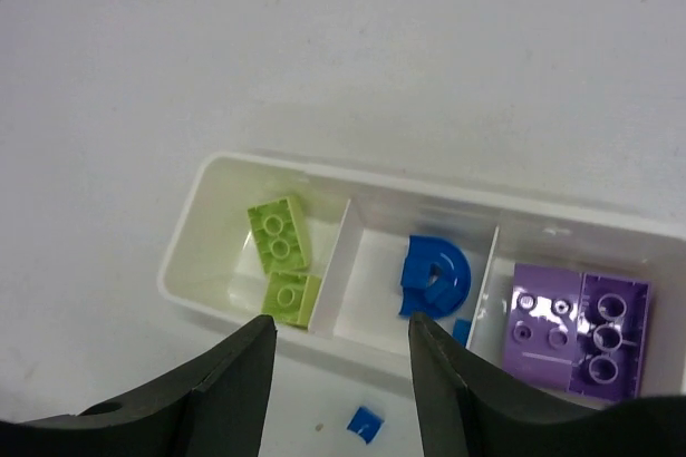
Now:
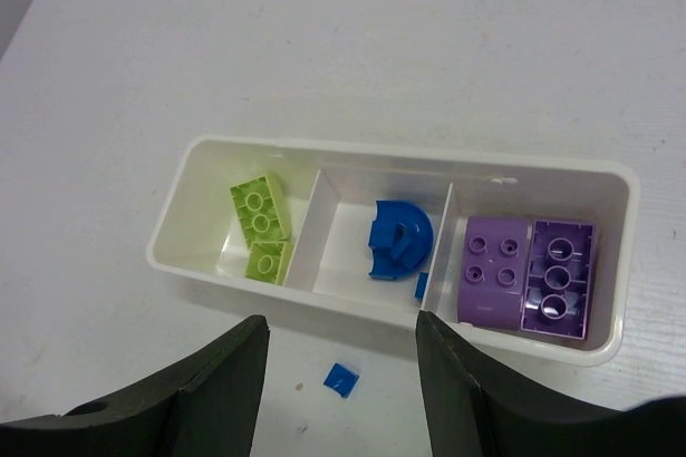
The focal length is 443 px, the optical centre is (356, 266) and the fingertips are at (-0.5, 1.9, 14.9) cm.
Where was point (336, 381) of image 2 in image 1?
[360, 426]
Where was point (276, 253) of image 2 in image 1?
[297, 284]
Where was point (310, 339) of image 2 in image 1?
[332, 377]
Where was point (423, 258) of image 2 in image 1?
[459, 301]
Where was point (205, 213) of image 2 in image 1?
[219, 234]
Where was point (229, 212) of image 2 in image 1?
[243, 231]
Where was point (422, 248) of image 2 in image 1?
[459, 290]
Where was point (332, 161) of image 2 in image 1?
[365, 191]
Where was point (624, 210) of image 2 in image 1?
out of view
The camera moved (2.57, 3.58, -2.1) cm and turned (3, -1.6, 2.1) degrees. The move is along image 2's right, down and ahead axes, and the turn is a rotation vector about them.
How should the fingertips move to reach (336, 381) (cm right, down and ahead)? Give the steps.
Match in image 1: (360, 426)
Lens distortion: small
Corrected for the turn = (360, 426) rotated by (-3, 1.6, -2.1) degrees = (379, 452)
Parallax in y = 452 - 381 = 71 px
Pixels from centre = 452 - 266 = 186 px
Depth = (focal length * move down - pixels from centre * move ahead) / parallax = (443 * 3.58 - 186 * (-2.1)) / 71 = (1585.94 - (-390.6)) / 71 = 1976.54 / 71 = 27.8 cm
Right of the camera = (x - centre x) * depth / focal length = (336 - 356) * 27.8 / 443 = -1.3 cm
Down from the camera = (y - centre y) * depth / focal length = (381 - 266) * 27.8 / 443 = 7.2 cm
Offset = (right, down, depth) - fingertips = (-1.3, 7.2, 27.8) - (-0.5, 1.9, 14.9) = (-0.8, 5.3, 12.9) cm
Between the fingers? no
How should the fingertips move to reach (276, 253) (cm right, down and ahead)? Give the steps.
Match in image 1: (297, 284)
Lens distortion: small
Corrected for the turn = (297, 284) rotated by (-3, 1.6, -2.1) degrees = (310, 309)
Parallax in y = 309 - 253 = 56 px
Pixels from centre = 309 - 266 = 43 px
Depth = (focal length * move down - pixels from centre * move ahead) / parallax = (443 * 3.58 - 43 * (-2.1)) / 56 = (1585.94 - (-90.3)) / 56 = 1676.24 / 56 = 29.9 cm
Right of the camera = (x - centre x) * depth / focal length = (276 - 356) * 29.9 / 443 = -5.4 cm
Down from the camera = (y - centre y) * depth / focal length = (253 - 266) * 29.9 / 443 = -0.9 cm
Offset = (right, down, depth) - fingertips = (-5.4, -0.9, 29.9) - (-0.5, 1.9, 14.9) = (-4.9, -2.8, 15.0) cm
Between the fingers? no
